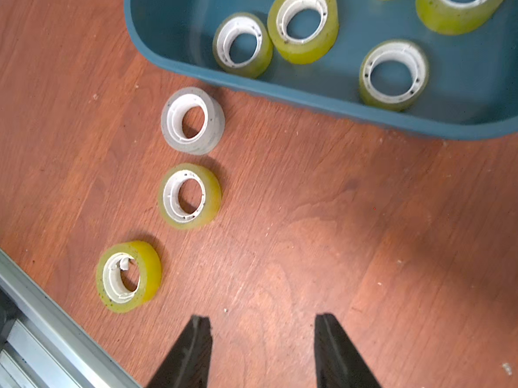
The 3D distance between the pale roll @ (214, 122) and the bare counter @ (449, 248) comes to 17.5 cm.
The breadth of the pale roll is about 5.0 cm.
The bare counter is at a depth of 18.2 cm.
